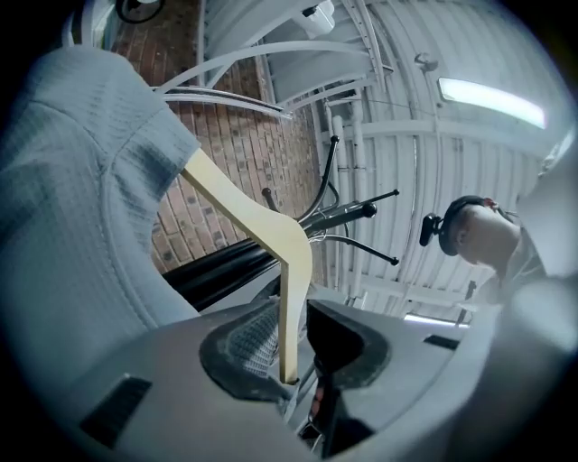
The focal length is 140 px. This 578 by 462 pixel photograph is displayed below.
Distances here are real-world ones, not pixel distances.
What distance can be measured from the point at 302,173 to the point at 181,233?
0.962 m

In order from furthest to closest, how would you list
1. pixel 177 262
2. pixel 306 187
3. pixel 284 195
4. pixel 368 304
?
pixel 368 304 → pixel 306 187 → pixel 284 195 → pixel 177 262

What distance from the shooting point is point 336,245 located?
153.0 cm

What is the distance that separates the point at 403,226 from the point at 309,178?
124.9cm

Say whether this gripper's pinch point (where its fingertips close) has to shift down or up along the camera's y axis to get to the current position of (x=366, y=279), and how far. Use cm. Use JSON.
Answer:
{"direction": "down", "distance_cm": 61.9}

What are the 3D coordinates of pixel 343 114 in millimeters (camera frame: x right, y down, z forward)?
(542, -1252, 1109)

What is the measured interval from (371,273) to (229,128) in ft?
7.562

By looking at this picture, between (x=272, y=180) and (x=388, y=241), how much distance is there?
159.1 centimetres

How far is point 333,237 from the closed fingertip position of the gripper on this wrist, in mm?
214

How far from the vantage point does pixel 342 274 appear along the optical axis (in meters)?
1.699

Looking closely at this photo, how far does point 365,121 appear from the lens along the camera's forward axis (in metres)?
1.132

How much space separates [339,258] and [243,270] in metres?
1.611

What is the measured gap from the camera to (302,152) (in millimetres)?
1055

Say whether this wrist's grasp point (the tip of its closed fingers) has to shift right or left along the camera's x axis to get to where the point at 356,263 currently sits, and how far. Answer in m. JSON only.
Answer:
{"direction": "right", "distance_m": 0.752}

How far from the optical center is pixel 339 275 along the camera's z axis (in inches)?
68.60

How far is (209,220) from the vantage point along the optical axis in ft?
1.847

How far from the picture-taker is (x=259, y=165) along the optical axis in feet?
2.437

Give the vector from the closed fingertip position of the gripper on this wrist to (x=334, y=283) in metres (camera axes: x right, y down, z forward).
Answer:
(0.600, 0.659, 1.720)

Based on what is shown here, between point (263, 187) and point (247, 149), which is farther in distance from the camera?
point (263, 187)

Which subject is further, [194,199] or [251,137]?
[251,137]

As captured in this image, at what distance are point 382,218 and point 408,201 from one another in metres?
0.365

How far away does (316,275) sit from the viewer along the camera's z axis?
158.4 centimetres

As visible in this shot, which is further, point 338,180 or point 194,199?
point 338,180

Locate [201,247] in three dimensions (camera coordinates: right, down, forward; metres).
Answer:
(-0.402, 0.063, 0.548)

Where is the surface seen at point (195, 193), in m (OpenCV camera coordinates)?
(-0.406, -0.170, 0.498)

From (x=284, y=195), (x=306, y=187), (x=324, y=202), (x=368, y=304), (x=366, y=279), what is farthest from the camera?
(x=368, y=304)

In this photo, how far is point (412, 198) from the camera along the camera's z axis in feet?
3.902
